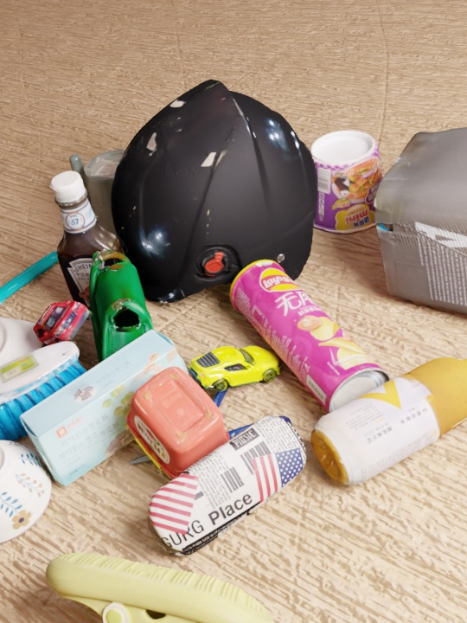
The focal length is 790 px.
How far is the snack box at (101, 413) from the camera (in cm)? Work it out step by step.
Edges: (38, 454), (183, 359)
Real span: about 18.0 cm
Apparent span = sqrt((183 - 38)^2 + (454 - 359)^2) = 173 px
Distance = focal length * real span / apparent span = 790 * 18.0 / 173 = 82.2 cm
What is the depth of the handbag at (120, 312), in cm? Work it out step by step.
Edges: (108, 249), (125, 346)
Real span: about 11.2 cm
Apparent span = sqrt((125 - 108)^2 + (346 - 249)^2) = 98 px
Distance = focal length * real span / apparent span = 790 * 11.2 / 98 = 90.3 cm
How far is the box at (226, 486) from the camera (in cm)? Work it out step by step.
Edges: (157, 536), (295, 430)
Real span: about 15.8 cm
Apparent span = sqrt((295 - 157)^2 + (536 - 430)^2) = 174 px
Distance = focal length * real span / apparent span = 790 * 15.8 / 174 = 71.7 cm
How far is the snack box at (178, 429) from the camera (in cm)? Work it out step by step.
Edges: (147, 380), (201, 458)
Real span: about 9.1 cm
Apparent span = sqrt((201 - 147)^2 + (458 - 380)^2) = 95 px
Distance = focal length * real span / apparent span = 790 * 9.1 / 95 = 75.7 cm
